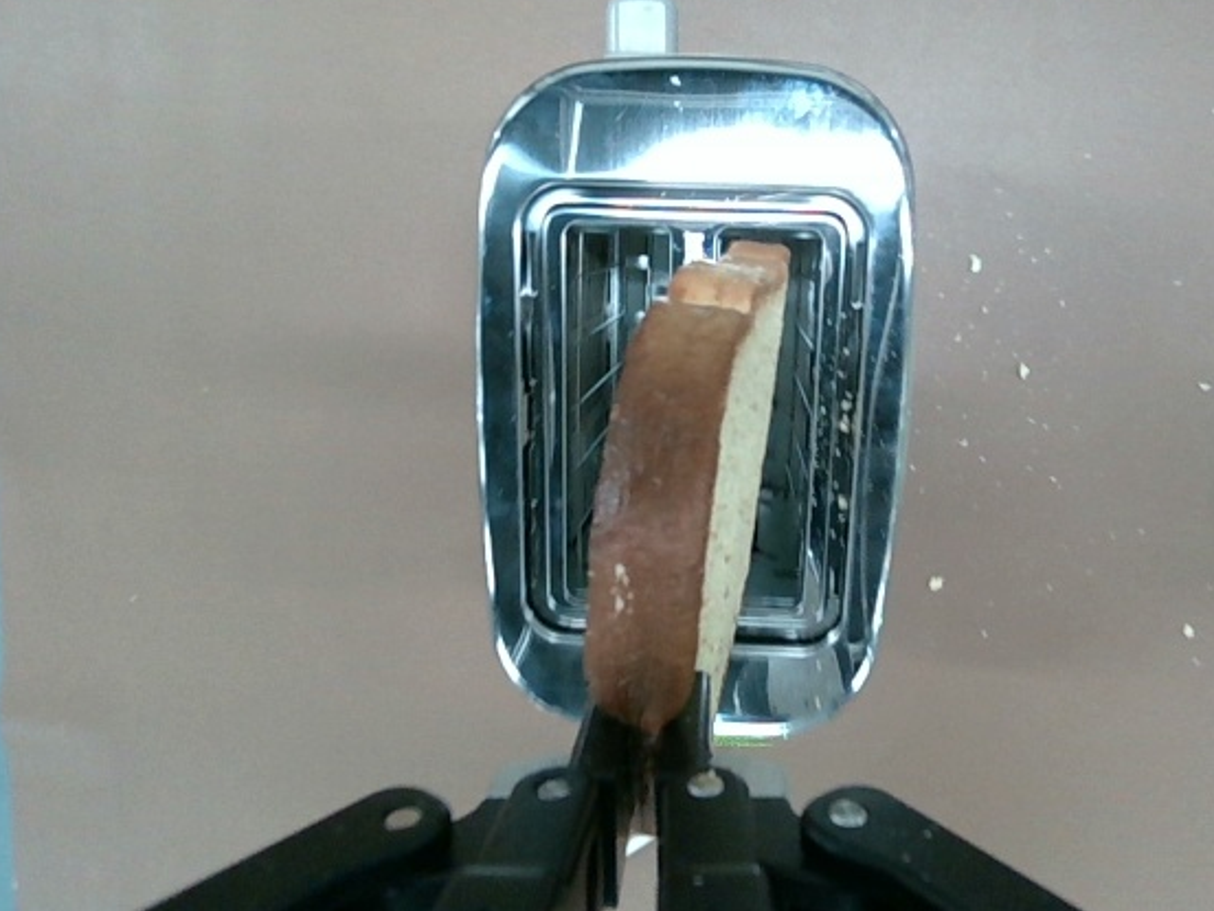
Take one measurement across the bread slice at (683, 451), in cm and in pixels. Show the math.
True size ≈ 7.9 cm
Edge pixels: (643, 730), (710, 263)
Size in the image = sqrt((710 - 643)^2 + (730 - 263)^2) = 472 px
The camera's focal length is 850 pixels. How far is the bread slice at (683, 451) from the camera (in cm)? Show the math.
Depth = focal length * true size / size in the image = 850 * 7.9 / 472 = 14.2 cm
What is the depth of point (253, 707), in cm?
53.8
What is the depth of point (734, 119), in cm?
27.6
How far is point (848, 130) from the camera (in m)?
0.276
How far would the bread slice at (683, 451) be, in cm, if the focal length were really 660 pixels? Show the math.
Depth = focal length * true size / size in the image = 660 * 7.9 / 472 = 11.0 cm
